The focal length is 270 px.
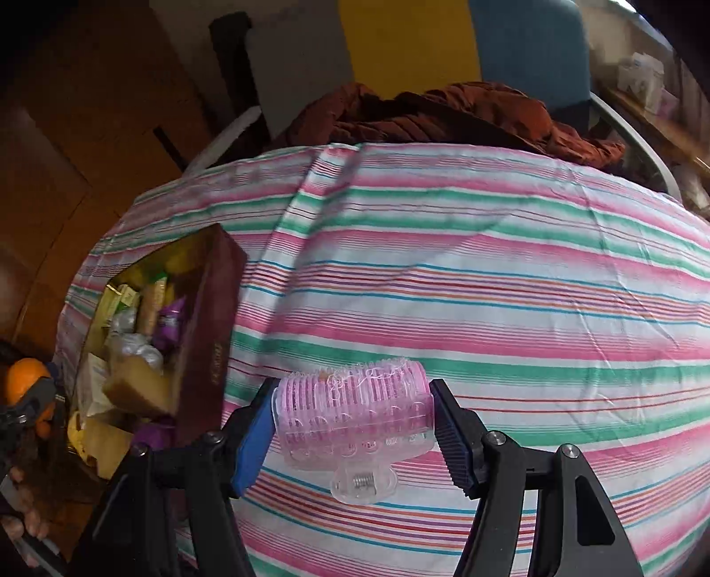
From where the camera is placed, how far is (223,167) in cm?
44.8

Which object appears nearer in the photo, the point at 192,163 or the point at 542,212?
the point at 542,212

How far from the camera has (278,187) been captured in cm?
33.5

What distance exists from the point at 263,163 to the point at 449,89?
1.167ft

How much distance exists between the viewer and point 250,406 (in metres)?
0.09

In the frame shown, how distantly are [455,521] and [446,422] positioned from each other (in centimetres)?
10.1

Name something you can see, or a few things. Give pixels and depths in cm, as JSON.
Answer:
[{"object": "pink ridged hair roller", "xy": [355, 417], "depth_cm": 10.1}, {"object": "open dark-red box", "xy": [209, 337], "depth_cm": 19.8}]

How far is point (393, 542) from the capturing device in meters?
0.12

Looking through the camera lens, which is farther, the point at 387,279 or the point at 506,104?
the point at 506,104

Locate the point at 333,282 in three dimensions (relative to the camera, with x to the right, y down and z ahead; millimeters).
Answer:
(-17, -24, 231)

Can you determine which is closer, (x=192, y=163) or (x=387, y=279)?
(x=387, y=279)

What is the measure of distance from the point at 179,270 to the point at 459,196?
351 millimetres

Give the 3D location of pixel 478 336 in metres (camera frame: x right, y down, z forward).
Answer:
(0.089, 0.018, 0.182)

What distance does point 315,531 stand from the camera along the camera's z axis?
138 mm

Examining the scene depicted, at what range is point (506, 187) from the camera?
24.4 cm

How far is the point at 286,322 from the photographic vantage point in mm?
224

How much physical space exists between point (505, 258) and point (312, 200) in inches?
8.83

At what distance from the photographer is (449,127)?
349 mm
